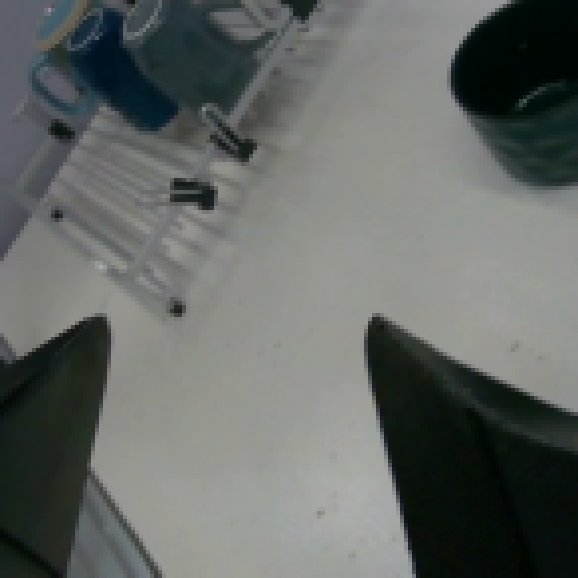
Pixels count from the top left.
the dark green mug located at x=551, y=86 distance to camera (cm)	37.0
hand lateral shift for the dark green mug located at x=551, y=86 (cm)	right by 20.8
